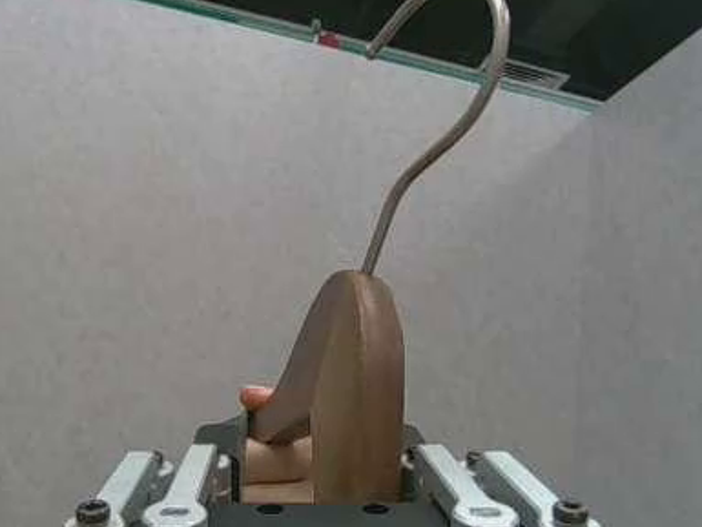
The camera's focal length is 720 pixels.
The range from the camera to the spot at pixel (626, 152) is 67.3 in.
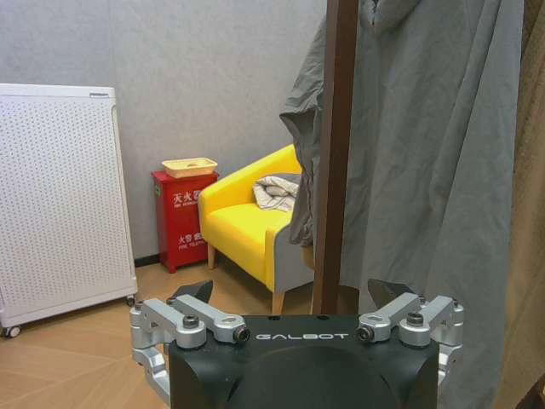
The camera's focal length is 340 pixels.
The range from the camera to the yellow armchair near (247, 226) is 64.9 in.
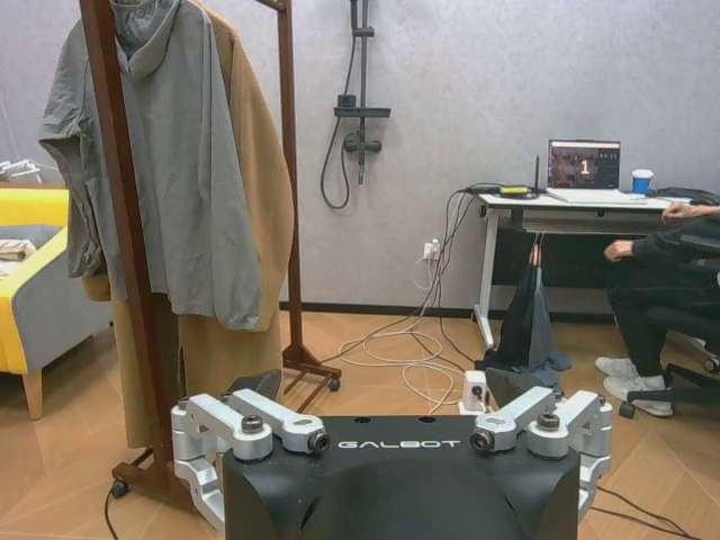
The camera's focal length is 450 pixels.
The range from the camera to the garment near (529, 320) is 68.9 in.
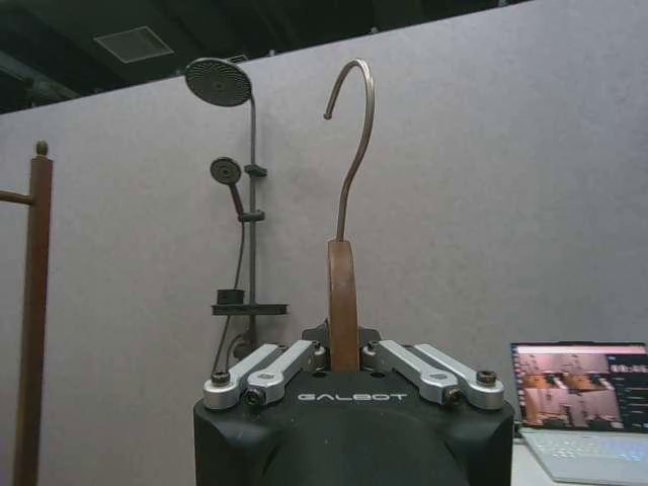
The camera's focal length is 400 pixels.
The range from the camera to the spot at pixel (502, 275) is 52.2 in.
